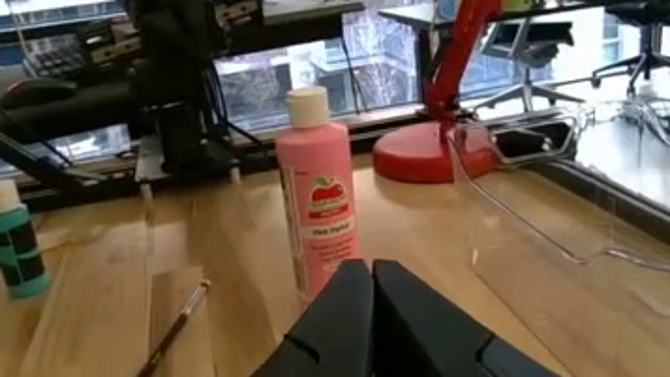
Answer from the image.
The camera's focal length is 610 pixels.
How far off is pixel (580, 299) from pixel (0, 250)? (Unit: cm)
Best guess: 45.8 cm.
Distance of pixel (0, 250) from the lens? (Unit: cm)
The depth is 50.0 cm.
Please report the distance between the lens and pixel (274, 90). (Unit: cm)
Close to 362.8 cm.
What's the distance from my viewpoint to pixel (226, 139)? (Unit: cm)
I'd say 77.7 cm.
Give me the depth of pixel (599, 271). (Unit: cm)
Maybe 46.3 cm.
Say the depth of pixel (115, 109). (Unit: cm)
99.1 cm or so.
How far does pixel (580, 299) lie from the point of view of this shot? (Unit: cm)
Looks like 43.1 cm.
Pixel (151, 107) — depth? (Unit: cm)
Pixel (151, 107) sits about 71.9 cm away.
